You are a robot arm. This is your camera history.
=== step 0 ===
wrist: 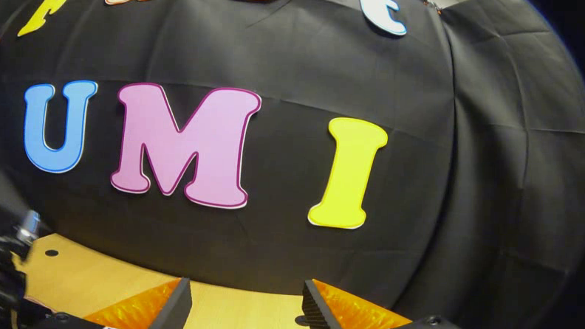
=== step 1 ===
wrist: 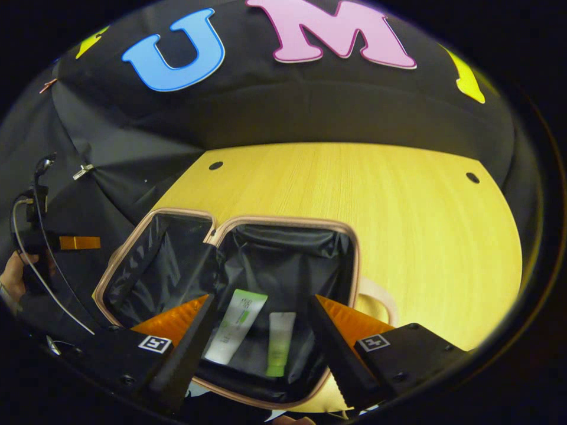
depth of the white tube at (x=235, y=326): 21.1 centimeters
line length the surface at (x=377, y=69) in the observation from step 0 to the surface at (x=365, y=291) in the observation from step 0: 75.1 centimeters
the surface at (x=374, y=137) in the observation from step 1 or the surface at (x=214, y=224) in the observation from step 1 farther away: the surface at (x=374, y=137) in the observation from step 1
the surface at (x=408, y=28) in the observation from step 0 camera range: 60.6 centimeters
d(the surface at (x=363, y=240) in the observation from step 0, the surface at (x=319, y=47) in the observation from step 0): 59.4 centimeters
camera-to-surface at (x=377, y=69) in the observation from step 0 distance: 58.1 centimeters
